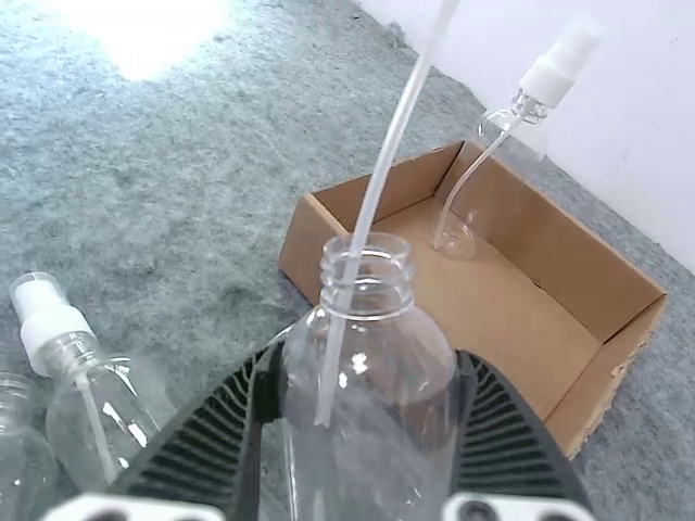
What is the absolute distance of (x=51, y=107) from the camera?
0.269 metres

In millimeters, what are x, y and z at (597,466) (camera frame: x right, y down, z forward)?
(117, 100, 240)

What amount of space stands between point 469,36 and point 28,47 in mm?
346

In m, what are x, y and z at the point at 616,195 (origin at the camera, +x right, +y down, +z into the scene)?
(0.207, -0.053, 0.394)

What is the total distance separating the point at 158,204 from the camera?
0.827ft

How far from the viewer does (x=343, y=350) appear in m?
0.109

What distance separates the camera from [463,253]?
298mm

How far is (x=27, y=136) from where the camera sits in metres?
0.252

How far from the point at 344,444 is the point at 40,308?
0.465ft

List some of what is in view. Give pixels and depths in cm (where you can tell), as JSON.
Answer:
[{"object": "clear open bottle", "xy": [367, 326]}, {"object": "cardboard box", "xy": [521, 303], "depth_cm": 28.8}]

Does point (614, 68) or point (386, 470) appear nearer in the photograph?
point (386, 470)

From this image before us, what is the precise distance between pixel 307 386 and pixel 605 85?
37.1cm

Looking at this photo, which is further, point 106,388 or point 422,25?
point 422,25

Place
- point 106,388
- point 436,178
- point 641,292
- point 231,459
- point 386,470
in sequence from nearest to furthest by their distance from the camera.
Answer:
point 231,459 → point 386,470 → point 106,388 → point 641,292 → point 436,178

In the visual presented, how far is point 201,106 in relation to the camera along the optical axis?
30.9 centimetres

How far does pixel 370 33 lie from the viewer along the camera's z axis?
0.451 metres

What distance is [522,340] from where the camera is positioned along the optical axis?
10.68 inches

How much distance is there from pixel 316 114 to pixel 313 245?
0.517ft
